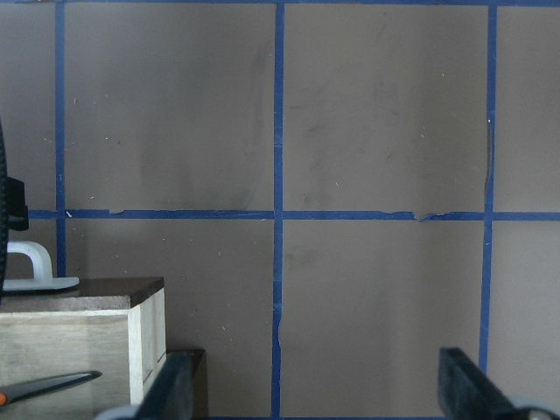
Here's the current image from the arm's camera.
closest to lens, the spot at (x=271, y=364) or the spot at (x=64, y=360) - The spot at (x=64, y=360)
the spot at (x=388, y=134) z-depth - 45 centimeters
measured depth of the spot at (x=257, y=333) - 46 centimeters
the spot at (x=227, y=113) depth from viewpoint - 45 centimeters
the spot at (x=64, y=360) → the spot at (x=388, y=134) length - 38 centimeters
depth reading for the spot at (x=264, y=253) - 46 centimeters
range to the spot at (x=452, y=320) - 46 centimeters
